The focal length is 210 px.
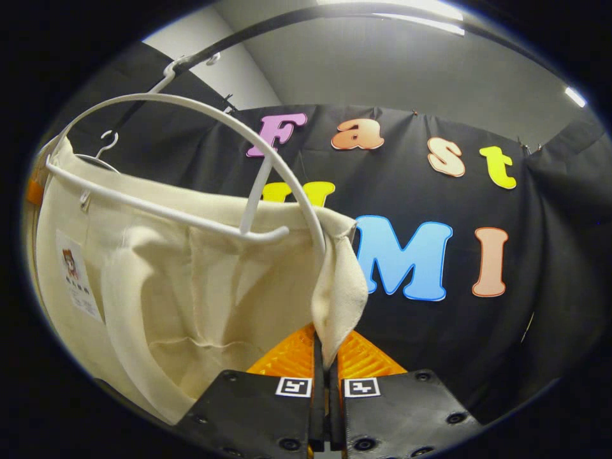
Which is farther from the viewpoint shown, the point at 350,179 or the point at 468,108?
the point at 468,108

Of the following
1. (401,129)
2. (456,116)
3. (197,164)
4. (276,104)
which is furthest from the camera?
(276,104)

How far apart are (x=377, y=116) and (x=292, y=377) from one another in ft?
3.637

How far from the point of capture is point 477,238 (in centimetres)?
55.7

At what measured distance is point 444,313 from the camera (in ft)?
1.737

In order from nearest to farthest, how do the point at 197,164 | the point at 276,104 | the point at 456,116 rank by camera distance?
the point at 197,164, the point at 456,116, the point at 276,104

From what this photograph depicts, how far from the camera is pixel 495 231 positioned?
0.534 metres

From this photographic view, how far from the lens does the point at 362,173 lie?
29.39 inches

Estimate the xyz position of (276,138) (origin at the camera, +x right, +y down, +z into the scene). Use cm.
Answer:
(-16.0, -52.0, 93.6)

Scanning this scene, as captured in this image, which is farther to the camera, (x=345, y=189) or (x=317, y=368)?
(x=345, y=189)

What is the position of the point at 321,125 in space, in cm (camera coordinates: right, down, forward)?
(6.4, -58.6, 89.0)

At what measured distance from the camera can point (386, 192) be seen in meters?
0.698

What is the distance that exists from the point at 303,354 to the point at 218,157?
120.9 centimetres

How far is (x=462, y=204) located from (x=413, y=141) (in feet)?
1.261

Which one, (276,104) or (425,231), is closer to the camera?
(425,231)

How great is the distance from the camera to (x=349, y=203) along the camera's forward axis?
72.1 cm

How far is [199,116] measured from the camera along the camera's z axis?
46.21 inches

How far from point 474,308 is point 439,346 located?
0.205m

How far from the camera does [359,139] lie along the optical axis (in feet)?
2.642

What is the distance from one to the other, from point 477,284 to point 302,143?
0.990m

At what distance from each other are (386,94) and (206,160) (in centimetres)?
203.7

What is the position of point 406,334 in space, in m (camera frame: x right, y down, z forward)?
(0.336, 0.411, 0.552)

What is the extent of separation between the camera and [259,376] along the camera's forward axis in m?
0.068
